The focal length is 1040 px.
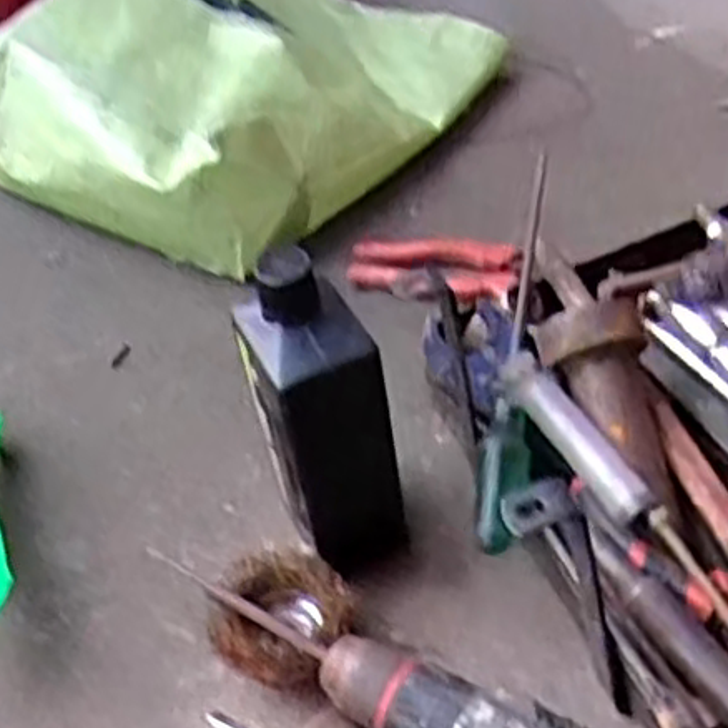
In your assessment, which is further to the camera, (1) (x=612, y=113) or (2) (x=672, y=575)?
(1) (x=612, y=113)

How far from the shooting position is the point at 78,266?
0.79 metres

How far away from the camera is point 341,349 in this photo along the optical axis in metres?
0.49

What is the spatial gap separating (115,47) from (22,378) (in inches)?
10.14

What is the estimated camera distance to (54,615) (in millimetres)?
578

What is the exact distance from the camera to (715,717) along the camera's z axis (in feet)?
1.45

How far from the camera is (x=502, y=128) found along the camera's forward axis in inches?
33.63

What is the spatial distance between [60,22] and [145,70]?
0.08 metres

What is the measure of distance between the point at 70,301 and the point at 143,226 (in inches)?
3.07

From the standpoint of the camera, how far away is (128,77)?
768 millimetres

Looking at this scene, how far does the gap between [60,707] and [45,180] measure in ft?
1.38

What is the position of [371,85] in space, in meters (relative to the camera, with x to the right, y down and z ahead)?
(0.005, -0.220, 0.848)

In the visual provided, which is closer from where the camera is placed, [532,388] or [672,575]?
[672,575]

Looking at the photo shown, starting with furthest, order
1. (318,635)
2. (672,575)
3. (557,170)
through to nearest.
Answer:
1. (557,170)
2. (318,635)
3. (672,575)

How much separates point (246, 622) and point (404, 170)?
1.378 ft

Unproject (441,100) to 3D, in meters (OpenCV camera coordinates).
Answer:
(0.059, -0.203, 0.830)

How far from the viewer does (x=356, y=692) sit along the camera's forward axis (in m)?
0.49

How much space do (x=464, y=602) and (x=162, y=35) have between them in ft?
1.61

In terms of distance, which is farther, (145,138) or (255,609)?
(145,138)

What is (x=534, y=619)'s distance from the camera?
546 millimetres

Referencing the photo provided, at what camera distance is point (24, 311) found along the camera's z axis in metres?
0.76

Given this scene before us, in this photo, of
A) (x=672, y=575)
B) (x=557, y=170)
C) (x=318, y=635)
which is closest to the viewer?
(x=672, y=575)

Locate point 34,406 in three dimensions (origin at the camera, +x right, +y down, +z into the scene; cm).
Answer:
(-22.4, 2.8, 69.6)
